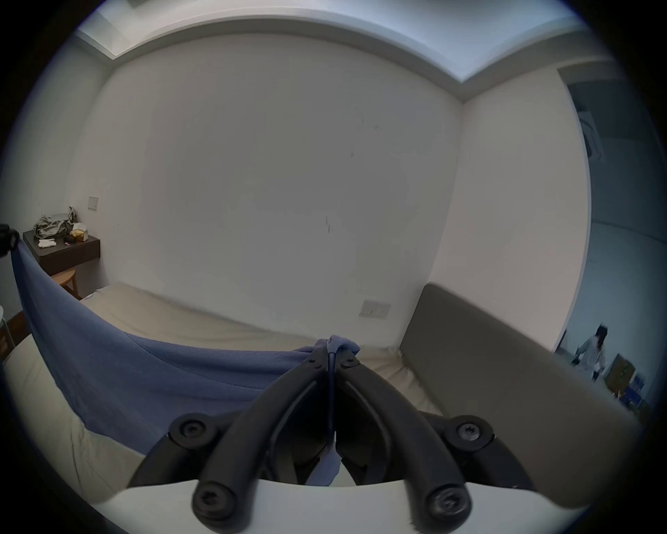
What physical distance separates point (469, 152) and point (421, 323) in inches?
42.42

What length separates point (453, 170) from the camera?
990 millimetres

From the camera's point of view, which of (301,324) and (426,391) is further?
(301,324)

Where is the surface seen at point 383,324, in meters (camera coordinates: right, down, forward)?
(0.306, 0.347, 1.151)

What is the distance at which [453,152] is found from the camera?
37.87 inches

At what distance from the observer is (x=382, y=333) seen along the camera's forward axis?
1167mm

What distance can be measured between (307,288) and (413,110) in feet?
4.017

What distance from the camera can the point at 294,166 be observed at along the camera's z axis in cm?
87.1

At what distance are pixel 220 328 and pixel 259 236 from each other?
1.713ft

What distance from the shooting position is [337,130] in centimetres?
85.5

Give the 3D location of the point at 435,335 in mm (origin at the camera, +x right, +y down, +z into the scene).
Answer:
(520, 348, 884)

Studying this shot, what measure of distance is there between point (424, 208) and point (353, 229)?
44.5cm

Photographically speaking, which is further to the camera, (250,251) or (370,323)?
(370,323)

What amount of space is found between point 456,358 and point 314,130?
127.8 cm

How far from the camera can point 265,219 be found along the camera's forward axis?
0.912 metres

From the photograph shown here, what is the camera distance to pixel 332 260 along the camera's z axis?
3.318ft

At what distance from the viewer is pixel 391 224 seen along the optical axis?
3.321 ft

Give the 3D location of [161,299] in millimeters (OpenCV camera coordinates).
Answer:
(-1030, 192, 875)

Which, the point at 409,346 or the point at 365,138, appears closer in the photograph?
the point at 365,138

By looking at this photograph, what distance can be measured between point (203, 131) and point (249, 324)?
3.650 ft

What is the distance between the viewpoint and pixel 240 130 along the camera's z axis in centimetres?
77.6
